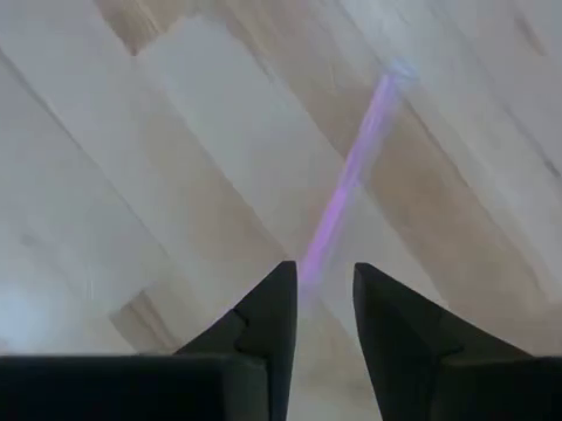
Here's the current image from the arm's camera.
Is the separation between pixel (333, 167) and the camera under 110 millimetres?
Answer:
no
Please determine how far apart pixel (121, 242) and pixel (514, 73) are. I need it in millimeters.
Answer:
188
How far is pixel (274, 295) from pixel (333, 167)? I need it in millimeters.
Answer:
95
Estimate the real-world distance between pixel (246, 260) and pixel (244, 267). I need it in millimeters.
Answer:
4
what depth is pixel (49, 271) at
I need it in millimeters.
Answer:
188
